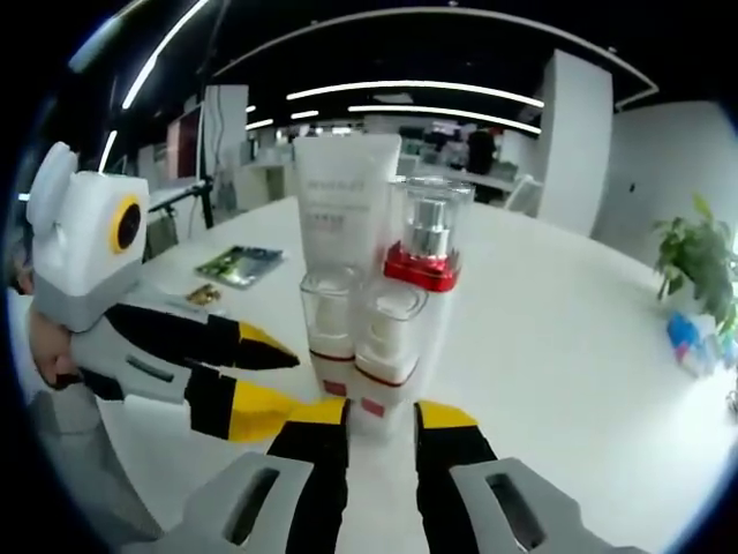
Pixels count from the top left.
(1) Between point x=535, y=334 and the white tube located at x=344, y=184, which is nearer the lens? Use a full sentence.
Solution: Of the white tube located at x=344, y=184 and point x=535, y=334, the camera is closer to the white tube located at x=344, y=184.
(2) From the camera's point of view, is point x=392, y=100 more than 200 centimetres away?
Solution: yes
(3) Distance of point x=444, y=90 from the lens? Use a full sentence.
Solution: The image puts point x=444, y=90 at a depth of 300.4 centimetres.
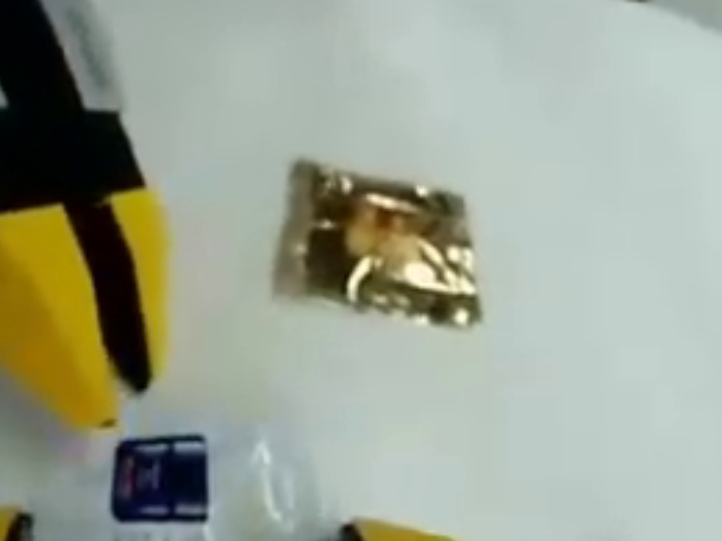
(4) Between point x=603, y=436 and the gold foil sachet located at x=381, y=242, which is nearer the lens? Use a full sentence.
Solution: Of the gold foil sachet located at x=381, y=242 and point x=603, y=436, the camera is closer to point x=603, y=436.
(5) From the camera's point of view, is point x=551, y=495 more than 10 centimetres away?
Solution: yes
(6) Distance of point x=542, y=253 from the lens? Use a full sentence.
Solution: The image puts point x=542, y=253 at a depth of 21.4 centimetres.
